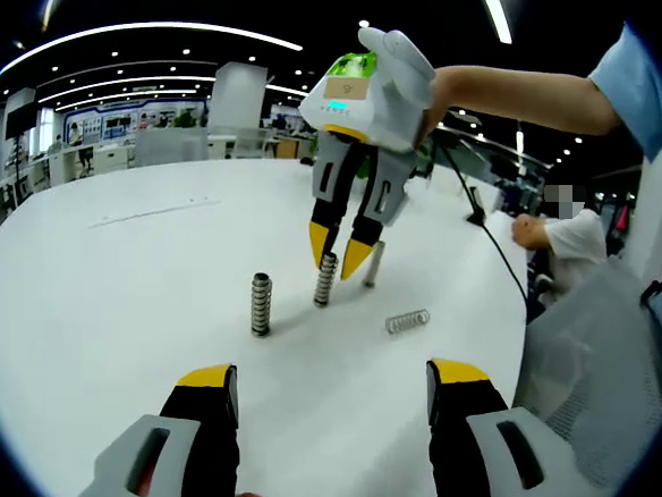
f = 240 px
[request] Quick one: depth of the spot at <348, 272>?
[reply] 22.4 cm.
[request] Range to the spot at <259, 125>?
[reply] 502.8 cm.
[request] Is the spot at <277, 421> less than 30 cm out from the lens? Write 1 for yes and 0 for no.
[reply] 1
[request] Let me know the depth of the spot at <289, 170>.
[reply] 92.1 cm.
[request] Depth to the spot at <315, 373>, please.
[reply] 17.0 cm.
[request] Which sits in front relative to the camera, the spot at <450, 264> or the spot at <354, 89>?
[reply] The spot at <354, 89>.
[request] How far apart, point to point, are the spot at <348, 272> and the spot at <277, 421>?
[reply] 14.3 cm.
